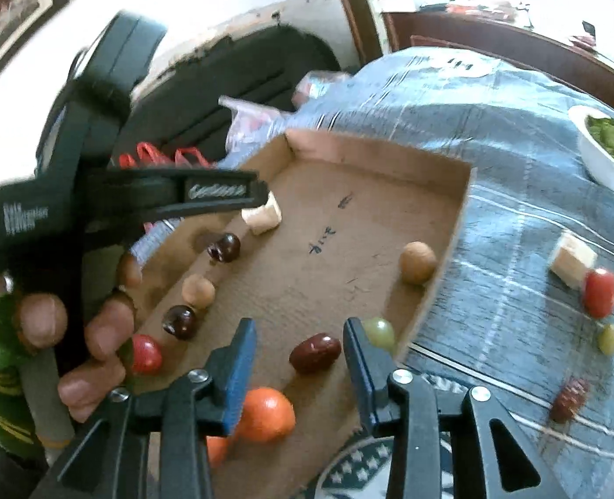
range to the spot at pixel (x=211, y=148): 0.924 m.
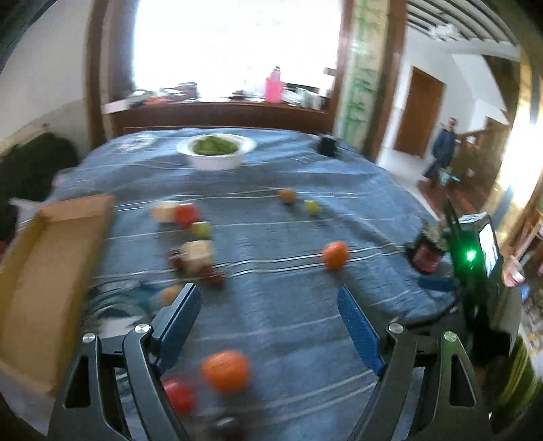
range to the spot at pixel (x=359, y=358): 0.155 m.
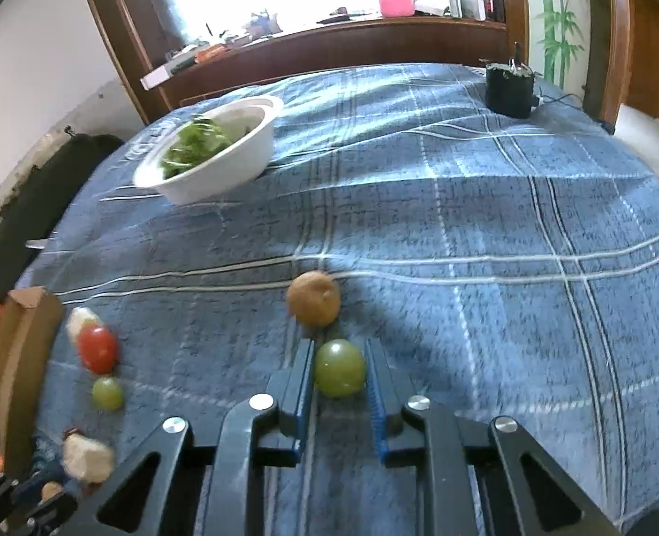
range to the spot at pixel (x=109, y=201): 0.282 m.
